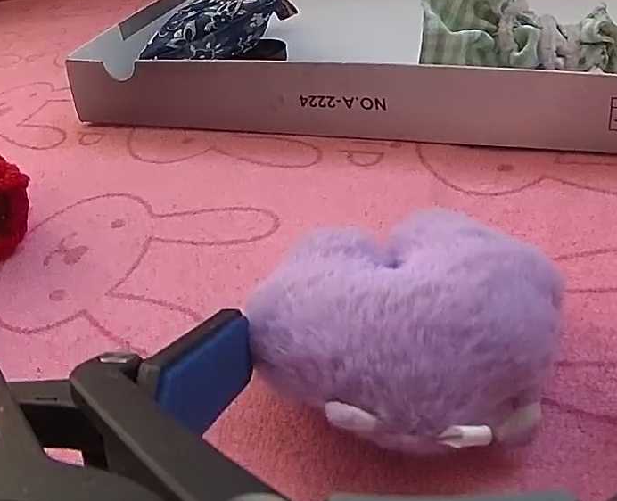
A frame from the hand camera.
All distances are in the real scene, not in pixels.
**How far is the spot at pixel 616,279 located from the spot at pixel 121,189? Use a full sentence.**
The Euclidean distance from the spot at pixel 616,279 to the spot at pixel 121,189 measures 195 mm.

**So which is further, the spot at pixel 13,340 or the spot at pixel 121,189? Use a full sentence.**
Given the spot at pixel 13,340 and the spot at pixel 121,189, the farther one from the lens is the spot at pixel 121,189.

**How far apart are the spot at pixel 67,248 and the spot at pixel 368,268 in real space, point to point? Use a full sentence.**
The direct distance between the spot at pixel 67,248 and the spot at pixel 368,268 works out to 149 mm.

**What margin of depth does the spot at pixel 107,111 have over the spot at pixel 368,268? Use a full sentence.**
With the spot at pixel 368,268 set to zero depth, the spot at pixel 107,111 sits at 177 mm.

**What depth would a depth sensor at the camera report for the spot at pixel 67,248? Use a full sentence.**
The distance from the camera to the spot at pixel 67,248 is 243 mm.

**What's the length of the vector from the spot at pixel 13,340 to the spot at pixel 300,495? Use a full sentence.**
The Euclidean distance from the spot at pixel 13,340 to the spot at pixel 300,495 measures 114 mm.

**the spot at pixel 300,495 further than 100 mm from cam
(yes/no)**
Yes

